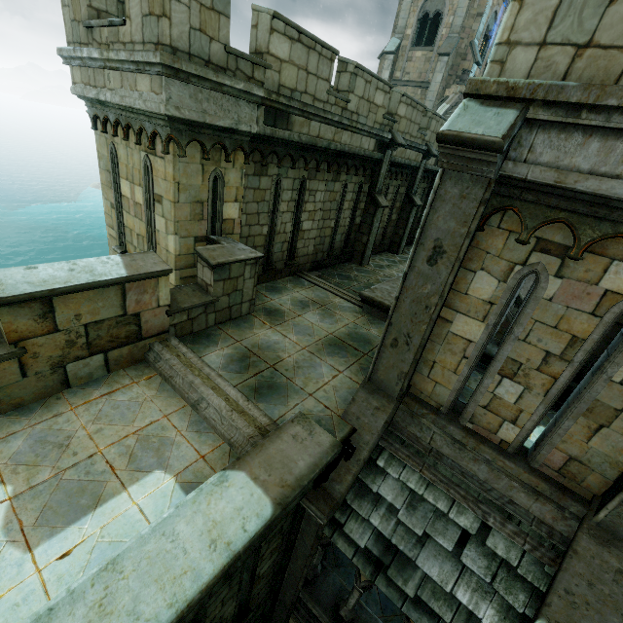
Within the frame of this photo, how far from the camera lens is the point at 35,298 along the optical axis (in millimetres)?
4125

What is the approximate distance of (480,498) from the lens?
4680 millimetres

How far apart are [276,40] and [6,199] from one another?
109 meters

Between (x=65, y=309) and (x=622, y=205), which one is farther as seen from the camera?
(x=65, y=309)

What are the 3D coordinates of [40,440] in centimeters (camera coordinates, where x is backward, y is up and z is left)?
(-420, -174, 366)

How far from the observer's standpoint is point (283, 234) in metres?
9.12

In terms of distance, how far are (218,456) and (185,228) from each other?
4.64 metres

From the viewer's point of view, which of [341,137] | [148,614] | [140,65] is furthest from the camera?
[341,137]

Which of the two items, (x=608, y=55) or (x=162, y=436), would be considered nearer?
(x=608, y=55)

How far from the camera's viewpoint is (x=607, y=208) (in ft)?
10.1

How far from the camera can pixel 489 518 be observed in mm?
4527

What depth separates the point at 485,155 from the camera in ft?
10.4

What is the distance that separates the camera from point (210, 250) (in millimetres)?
6402

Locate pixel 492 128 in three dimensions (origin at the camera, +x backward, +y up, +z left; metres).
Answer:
(-3.03, 1.78, -1.75)

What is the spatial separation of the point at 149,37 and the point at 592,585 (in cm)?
957

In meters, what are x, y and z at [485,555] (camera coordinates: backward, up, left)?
(-4.44, -3.47, -2.48)

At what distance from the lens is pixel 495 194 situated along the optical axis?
3664 mm

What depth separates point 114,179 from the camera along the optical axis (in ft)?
24.8

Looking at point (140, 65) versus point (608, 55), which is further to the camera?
point (140, 65)

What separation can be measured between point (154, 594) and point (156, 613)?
14 centimetres

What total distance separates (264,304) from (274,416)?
3.76 metres

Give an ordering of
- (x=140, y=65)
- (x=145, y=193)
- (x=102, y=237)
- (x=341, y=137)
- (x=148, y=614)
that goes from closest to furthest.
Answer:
(x=148, y=614) → (x=140, y=65) → (x=145, y=193) → (x=341, y=137) → (x=102, y=237)

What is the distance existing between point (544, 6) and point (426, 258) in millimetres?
2554
